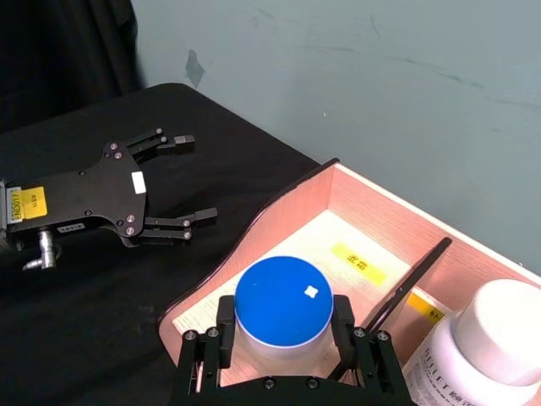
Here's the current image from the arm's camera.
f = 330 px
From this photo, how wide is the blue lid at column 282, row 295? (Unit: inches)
approx. 1.7 inches
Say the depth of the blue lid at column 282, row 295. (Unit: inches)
approx. 6.0 inches
